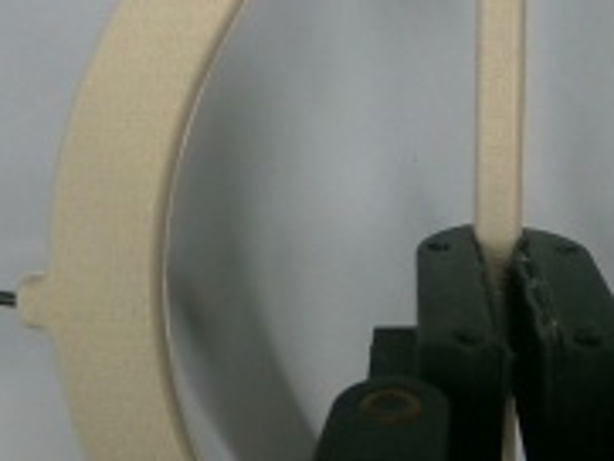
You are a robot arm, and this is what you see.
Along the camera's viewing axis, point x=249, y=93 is 13.6 cm out.
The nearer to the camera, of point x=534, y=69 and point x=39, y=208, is point x=534, y=69.
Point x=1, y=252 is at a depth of 15.3 cm.
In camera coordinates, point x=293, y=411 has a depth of 14.1 cm.
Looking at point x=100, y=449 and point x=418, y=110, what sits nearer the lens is point x=100, y=449.
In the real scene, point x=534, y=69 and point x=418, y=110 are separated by 2.1 cm, point to point.
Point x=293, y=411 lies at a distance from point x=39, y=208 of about 6.2 cm.
